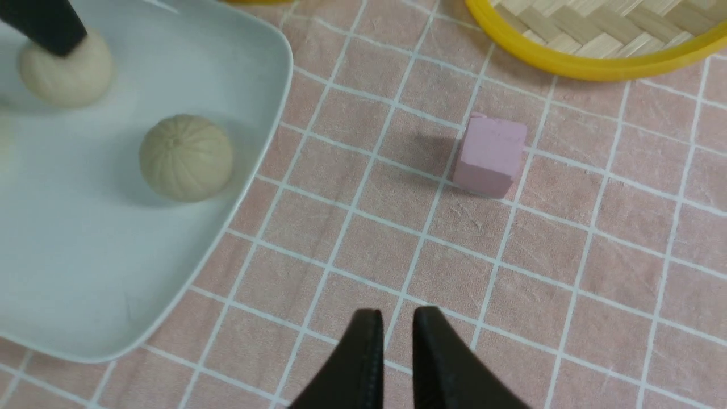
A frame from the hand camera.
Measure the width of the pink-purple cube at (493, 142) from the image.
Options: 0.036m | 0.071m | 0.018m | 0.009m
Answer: 0.036m
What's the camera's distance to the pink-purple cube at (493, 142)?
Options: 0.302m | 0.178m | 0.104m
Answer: 0.302m
